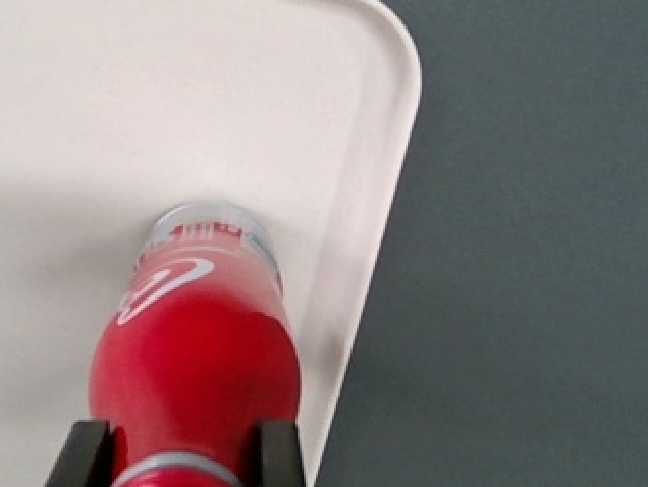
the coke bottle near (180,430) to the spot at pixel (504,402) straight line	22.4 centimeters
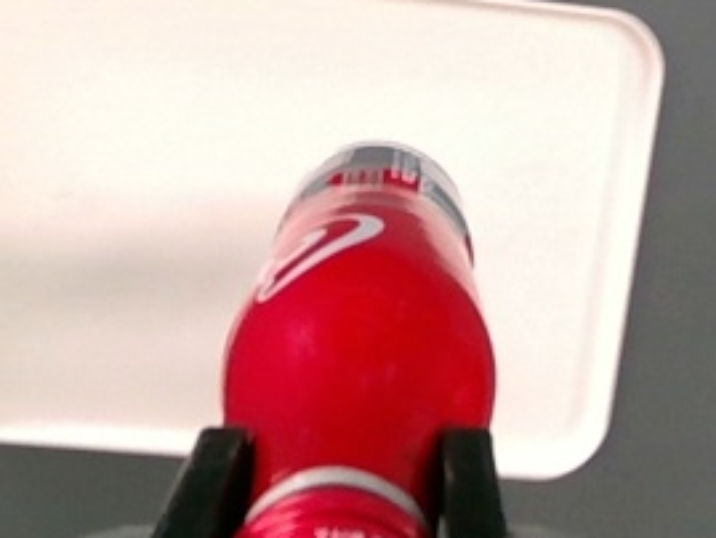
the tray near (65,185) to the spot at pixel (464,288) straight line	40.3 centimeters
